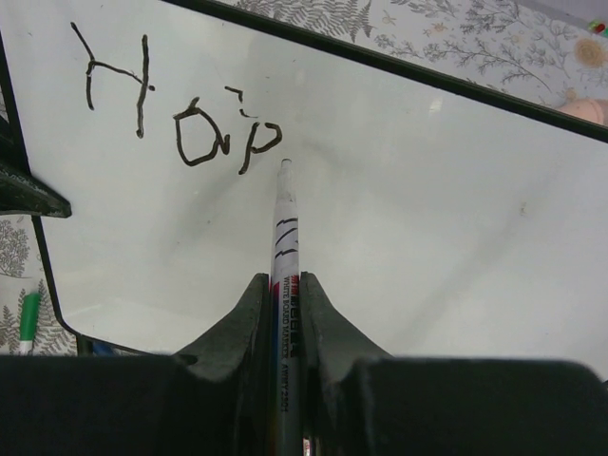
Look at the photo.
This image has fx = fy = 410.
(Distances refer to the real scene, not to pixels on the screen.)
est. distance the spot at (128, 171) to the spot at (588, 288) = 27 centimetres
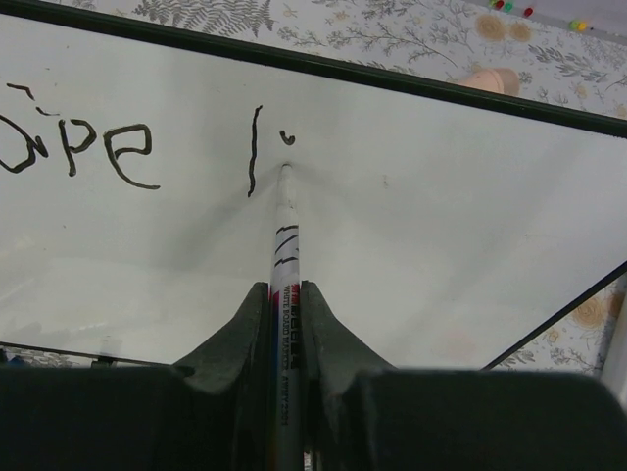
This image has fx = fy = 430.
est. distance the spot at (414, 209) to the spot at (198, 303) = 16 centimetres
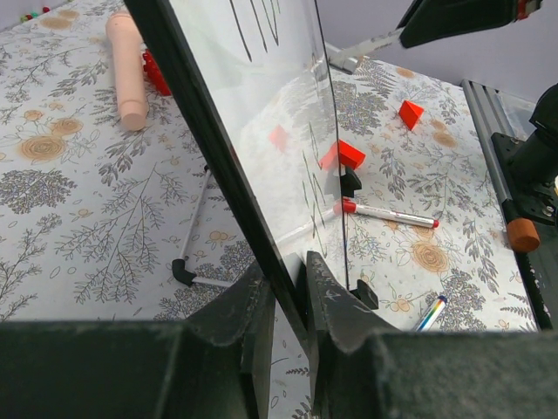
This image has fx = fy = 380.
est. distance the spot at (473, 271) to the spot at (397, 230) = 9 centimetres
